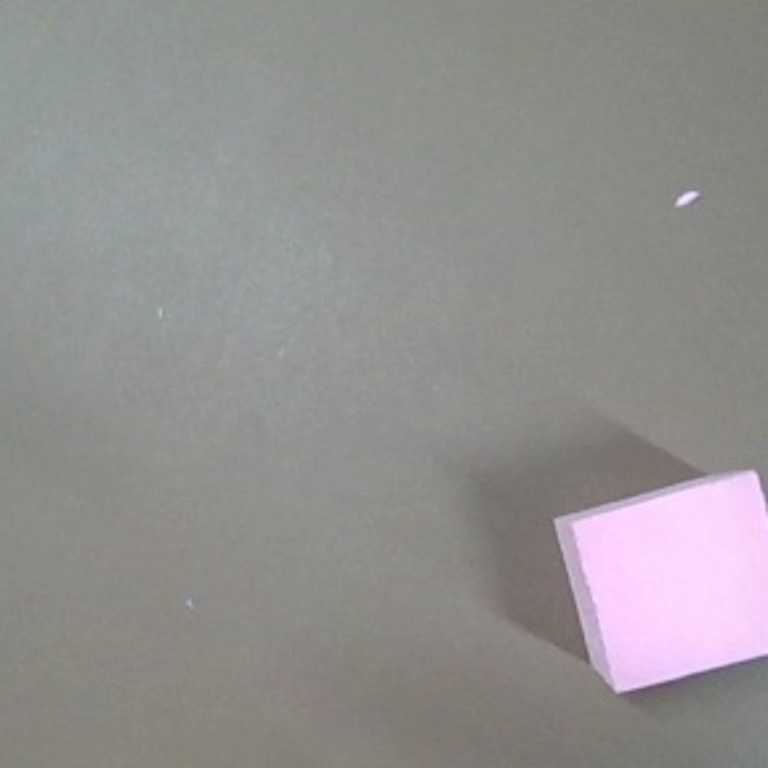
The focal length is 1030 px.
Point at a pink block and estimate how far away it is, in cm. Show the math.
Pixel: (681, 593)
Edges: (655, 492), (702, 670)
Size in the image = √((702 − 655)² + (670 − 492)²) = 184 px
True size ≈ 6.0 cm
Depth = focal length × true size ÷ size in the image = 1030 × 6.0 ÷ 184 = 33.6 cm
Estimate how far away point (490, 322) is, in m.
0.40
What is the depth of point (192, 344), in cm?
40.8
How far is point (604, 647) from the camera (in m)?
0.34
